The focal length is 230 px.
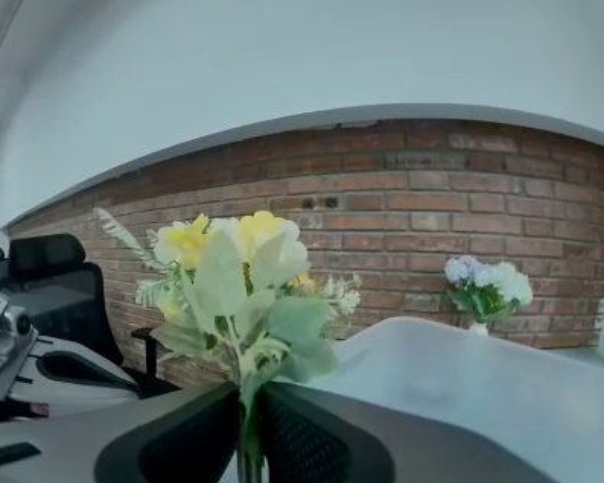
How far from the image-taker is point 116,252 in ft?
3.150

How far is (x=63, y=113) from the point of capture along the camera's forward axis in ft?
2.815

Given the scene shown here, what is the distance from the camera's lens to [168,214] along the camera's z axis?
33.44 inches

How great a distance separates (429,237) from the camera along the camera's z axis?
635mm

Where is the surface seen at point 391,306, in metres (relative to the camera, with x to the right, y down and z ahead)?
(0.274, 0.188, 0.670)

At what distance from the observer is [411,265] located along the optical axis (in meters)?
0.650

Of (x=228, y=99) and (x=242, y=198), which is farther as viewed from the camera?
(x=242, y=198)

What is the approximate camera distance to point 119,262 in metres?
0.958

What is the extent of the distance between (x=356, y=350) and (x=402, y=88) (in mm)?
579

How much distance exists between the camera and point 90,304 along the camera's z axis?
719 mm

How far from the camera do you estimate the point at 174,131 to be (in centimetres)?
66.1

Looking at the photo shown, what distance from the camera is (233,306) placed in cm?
9.5

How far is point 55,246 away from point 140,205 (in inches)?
16.62

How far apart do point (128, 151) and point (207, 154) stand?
338 mm

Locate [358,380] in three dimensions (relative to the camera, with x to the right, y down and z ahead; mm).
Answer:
(82, 183, 278)

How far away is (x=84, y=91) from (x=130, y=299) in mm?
1200

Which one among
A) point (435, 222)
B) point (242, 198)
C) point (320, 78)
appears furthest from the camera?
point (242, 198)

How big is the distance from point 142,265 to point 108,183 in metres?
0.513

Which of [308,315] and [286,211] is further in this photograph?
[286,211]

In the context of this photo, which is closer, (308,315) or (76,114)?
(308,315)

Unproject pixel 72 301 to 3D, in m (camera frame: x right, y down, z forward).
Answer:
(-0.945, 0.236, 0.641)

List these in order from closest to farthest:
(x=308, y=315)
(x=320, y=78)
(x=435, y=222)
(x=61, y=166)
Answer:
(x=308, y=315) → (x=320, y=78) → (x=435, y=222) → (x=61, y=166)

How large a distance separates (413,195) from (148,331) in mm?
1147
